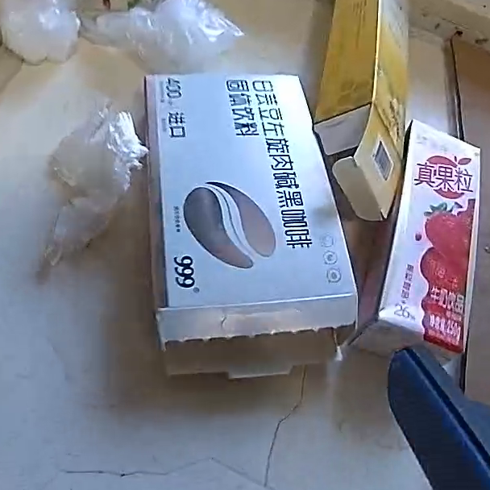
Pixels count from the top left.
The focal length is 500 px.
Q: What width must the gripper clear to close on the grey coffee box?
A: 0.091 m
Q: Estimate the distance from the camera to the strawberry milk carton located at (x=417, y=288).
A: 0.219 m
